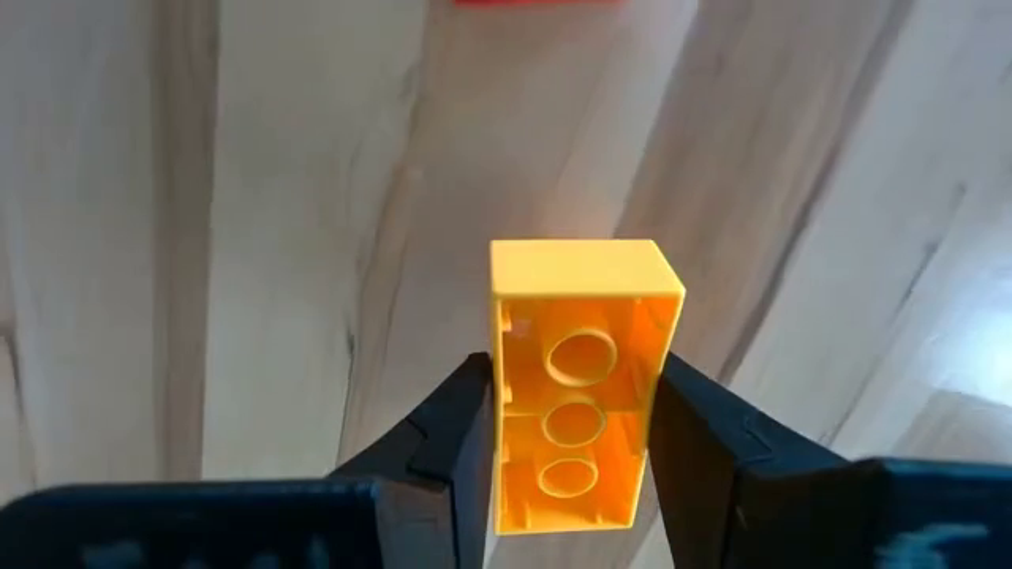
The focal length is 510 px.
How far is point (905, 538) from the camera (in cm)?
3.7
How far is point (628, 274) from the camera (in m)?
0.09
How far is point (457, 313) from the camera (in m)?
0.13
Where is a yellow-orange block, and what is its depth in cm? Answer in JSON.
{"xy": [589, 294], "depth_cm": 8.3}
